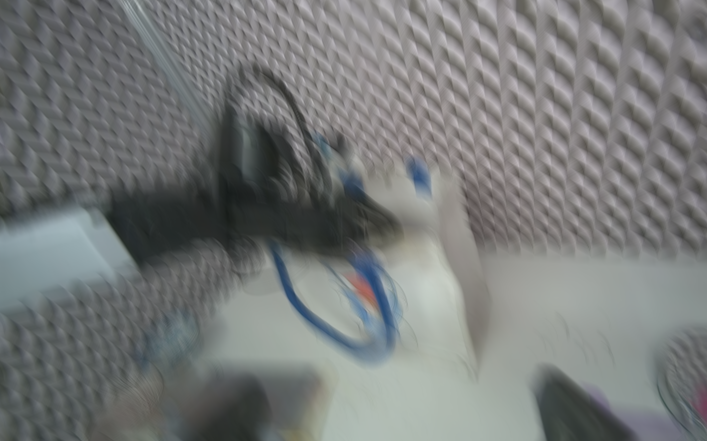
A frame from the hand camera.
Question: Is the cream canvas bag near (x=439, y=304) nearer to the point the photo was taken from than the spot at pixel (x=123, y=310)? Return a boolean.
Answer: True

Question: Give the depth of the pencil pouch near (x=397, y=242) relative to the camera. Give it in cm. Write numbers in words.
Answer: Thirty-two centimetres.

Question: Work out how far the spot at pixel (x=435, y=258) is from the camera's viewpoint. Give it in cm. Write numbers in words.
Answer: Twenty-nine centimetres.

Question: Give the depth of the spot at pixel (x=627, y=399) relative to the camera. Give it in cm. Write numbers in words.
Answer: Twenty-eight centimetres.

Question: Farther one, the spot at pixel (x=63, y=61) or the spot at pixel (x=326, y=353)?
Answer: The spot at pixel (x=63, y=61).

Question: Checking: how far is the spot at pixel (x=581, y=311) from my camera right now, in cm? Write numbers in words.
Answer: Thirty-nine centimetres.

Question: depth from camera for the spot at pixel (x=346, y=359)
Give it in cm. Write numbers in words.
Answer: Forty-seven centimetres.

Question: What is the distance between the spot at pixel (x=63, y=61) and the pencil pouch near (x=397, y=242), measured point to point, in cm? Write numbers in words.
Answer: Seventy-three centimetres.

